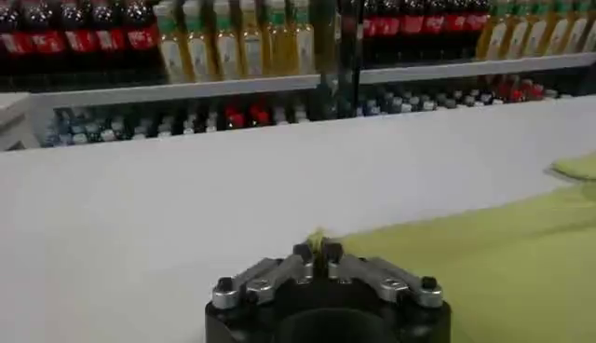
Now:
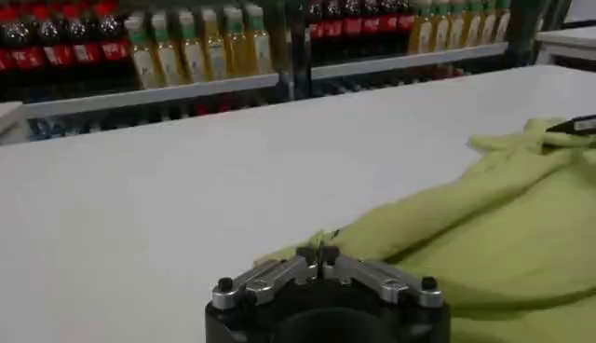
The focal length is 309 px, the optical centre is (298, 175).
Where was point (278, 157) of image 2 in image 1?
[329, 213]
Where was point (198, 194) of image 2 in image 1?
[203, 276]
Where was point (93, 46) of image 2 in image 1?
[118, 33]
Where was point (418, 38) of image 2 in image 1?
[488, 42]
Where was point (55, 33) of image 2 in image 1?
[78, 16]
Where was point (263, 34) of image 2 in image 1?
[306, 28]
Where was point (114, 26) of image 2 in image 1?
[141, 11]
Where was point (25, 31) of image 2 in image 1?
[49, 13]
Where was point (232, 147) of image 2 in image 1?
[261, 186]
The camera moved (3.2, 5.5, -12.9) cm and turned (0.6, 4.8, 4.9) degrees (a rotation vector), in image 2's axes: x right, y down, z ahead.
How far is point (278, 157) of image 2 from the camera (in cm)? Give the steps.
Same point in image 1: (329, 213)
Lens distortion: small
With the camera's turn undone = (329, 213) rotated by (-0.6, -4.8, -4.9) degrees = (306, 214)
Parallax in y = 214 - 157 = 57 px
Pixels from centre = 214 - 175 = 39 px
Depth = (focal length * move down - pixels from centre * move ahead) / parallax = (309 * 5.5 - 39 * (-12.9)) / 57 = (1699.5 - (-503.1)) / 57 = 2202.6 / 57 = 38.6 cm
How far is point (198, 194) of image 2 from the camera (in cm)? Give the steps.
Same point in image 1: (203, 276)
Lens distortion: small
With the camera's turn undone = (203, 276) rotated by (-0.6, -4.8, -4.9) degrees = (183, 292)
Parallax in y = 292 - 194 = 98 px
Pixels from centre = 292 - 175 = 117 px
Depth = (focal length * move down - pixels from centre * move ahead) / parallax = (309 * 5.5 - 117 * (-12.9)) / 98 = (1699.5 - (-1509.3)) / 98 = 3208.8 / 98 = 32.7 cm
